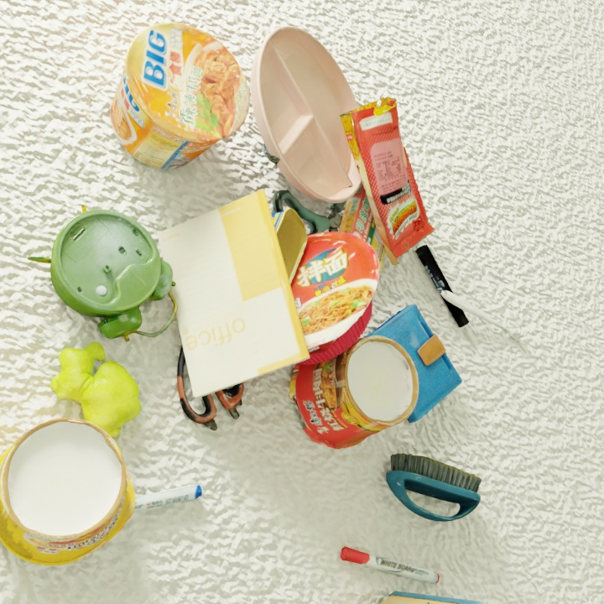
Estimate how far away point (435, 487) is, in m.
0.967
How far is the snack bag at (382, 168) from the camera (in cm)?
104.1
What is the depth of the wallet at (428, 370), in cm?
104.6
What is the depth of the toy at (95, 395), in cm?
81.9
